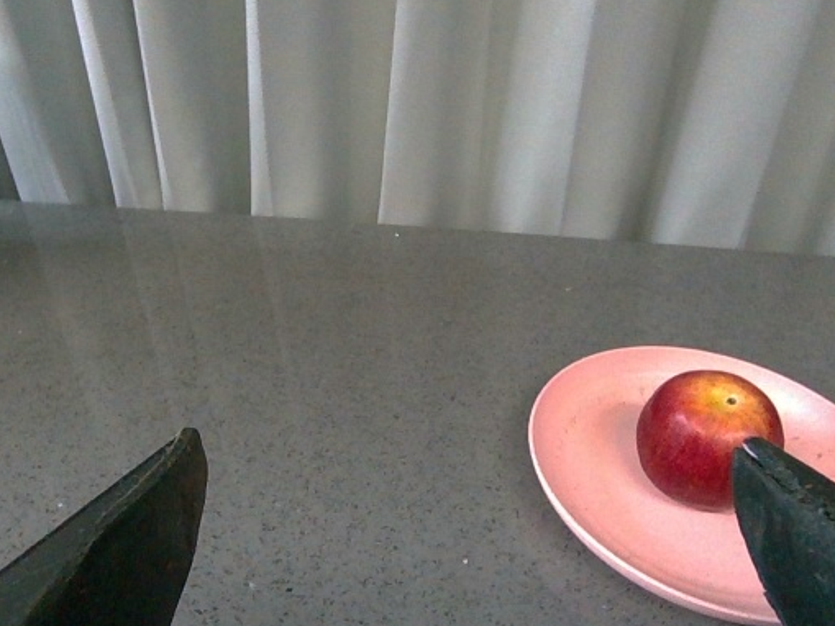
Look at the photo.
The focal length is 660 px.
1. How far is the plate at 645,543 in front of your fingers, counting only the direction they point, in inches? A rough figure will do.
About 7 inches.
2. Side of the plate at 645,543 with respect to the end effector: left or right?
Right.
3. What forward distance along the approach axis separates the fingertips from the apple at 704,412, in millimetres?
About 212 millimetres.
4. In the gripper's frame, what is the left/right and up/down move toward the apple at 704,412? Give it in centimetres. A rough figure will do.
Right: 16 centimetres, down: 16 centimetres.
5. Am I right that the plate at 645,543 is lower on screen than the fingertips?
Yes.
